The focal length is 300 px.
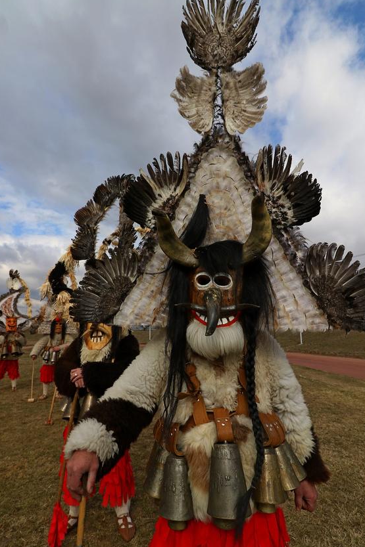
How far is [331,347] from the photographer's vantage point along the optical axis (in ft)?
66.3

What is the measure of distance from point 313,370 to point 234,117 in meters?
12.2

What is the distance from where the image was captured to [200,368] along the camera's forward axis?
4.88 ft

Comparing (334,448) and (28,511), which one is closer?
(28,511)

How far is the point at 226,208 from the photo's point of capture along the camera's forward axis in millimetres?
1617

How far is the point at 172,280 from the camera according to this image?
5.19 ft

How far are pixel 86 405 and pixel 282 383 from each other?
1.95 meters

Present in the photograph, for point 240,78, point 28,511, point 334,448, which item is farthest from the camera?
point 334,448

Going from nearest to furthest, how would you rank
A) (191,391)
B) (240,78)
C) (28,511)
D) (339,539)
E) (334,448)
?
(191,391), (240,78), (339,539), (28,511), (334,448)

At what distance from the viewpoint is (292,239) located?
1629mm

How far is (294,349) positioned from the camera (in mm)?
21425

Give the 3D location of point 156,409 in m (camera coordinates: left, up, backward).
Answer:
(0.13, -0.72, -1.56)

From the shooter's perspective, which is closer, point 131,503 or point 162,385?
point 162,385

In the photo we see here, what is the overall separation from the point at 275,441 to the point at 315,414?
518 centimetres

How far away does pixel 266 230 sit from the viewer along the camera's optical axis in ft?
4.53

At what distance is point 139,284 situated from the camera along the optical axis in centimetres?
164

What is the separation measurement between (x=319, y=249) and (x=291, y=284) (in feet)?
0.79

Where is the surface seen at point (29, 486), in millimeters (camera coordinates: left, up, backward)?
(1678, -2354, -3256)

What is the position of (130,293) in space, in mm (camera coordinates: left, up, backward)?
(288, -111, -1650)

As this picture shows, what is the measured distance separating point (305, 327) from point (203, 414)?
2.28 ft

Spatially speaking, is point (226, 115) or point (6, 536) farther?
point (6, 536)

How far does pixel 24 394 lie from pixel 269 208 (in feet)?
26.4

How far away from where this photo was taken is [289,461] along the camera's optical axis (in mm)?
1387
